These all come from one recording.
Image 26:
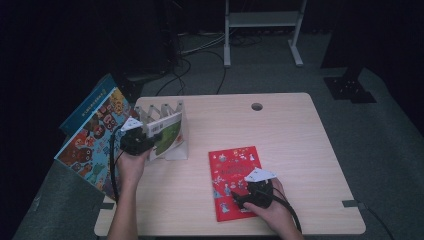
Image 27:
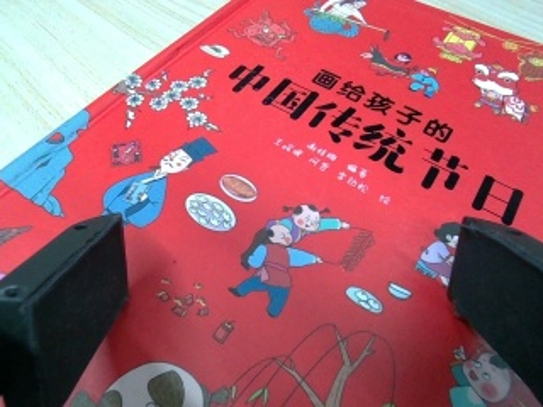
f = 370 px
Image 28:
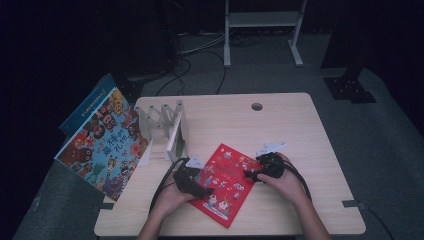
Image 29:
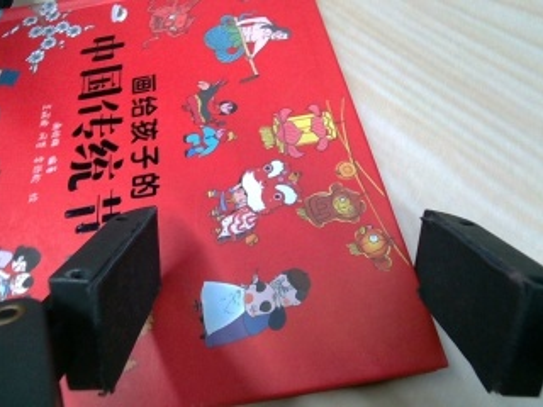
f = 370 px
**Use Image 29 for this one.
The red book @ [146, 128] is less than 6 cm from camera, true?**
no

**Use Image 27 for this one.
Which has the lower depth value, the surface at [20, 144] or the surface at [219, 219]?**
The nearer one is the surface at [219, 219].

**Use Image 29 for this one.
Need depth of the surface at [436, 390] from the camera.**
The surface at [436, 390] sits about 9.1 cm away.

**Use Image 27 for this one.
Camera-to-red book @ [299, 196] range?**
11.5 cm or so.

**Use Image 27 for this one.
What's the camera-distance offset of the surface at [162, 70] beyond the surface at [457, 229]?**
Roughly 3.1 cm.

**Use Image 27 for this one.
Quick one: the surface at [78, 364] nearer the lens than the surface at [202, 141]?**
yes

